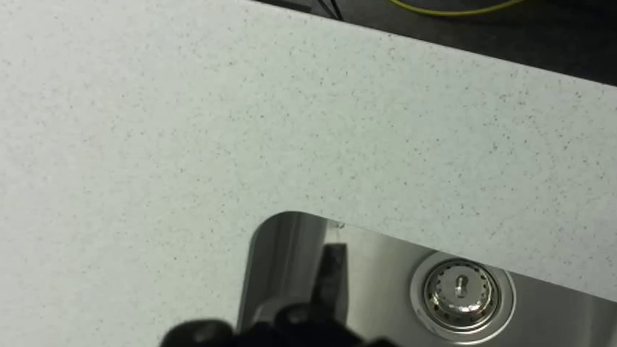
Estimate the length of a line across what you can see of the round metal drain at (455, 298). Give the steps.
Real size ≈ 11.6 cm
Edge pixels: (411, 286), (511, 315)
Apparent size = √((511 - 411)² + (315 - 286)²) = 104 px
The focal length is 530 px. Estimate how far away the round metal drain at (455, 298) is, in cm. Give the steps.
Distance from the camera = focal length × real size / apparent size = 530 × 11.6 / 104 = 59.1 cm
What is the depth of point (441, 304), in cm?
62.0
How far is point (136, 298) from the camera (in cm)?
49.1
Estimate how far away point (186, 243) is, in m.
0.466
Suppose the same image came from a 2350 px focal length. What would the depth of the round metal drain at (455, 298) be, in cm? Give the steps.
Distance from the camera = focal length × real size / apparent size = 2350 × 11.6 / 104 = 262.1 cm
